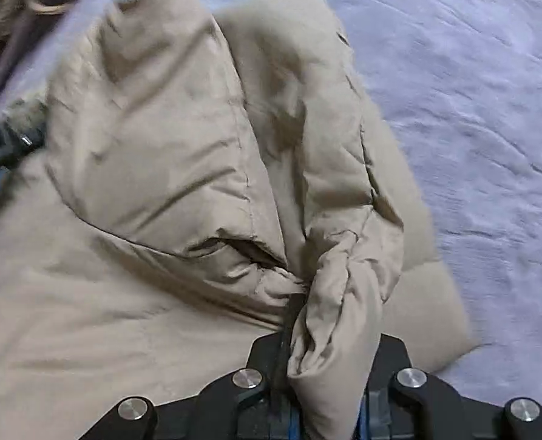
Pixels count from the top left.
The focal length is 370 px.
deeper of the spot at (323, 140) and the spot at (474, 106) ... The spot at (474, 106)
Distance (the spot at (187, 75), the spot at (519, 81)) ... 17.1 cm
depth at the spot at (362, 53) ... 21.4 cm
the spot at (519, 81) distance from lens ... 16.2 cm
the spot at (323, 140) distance from the spot at (483, 12) ... 16.9 cm
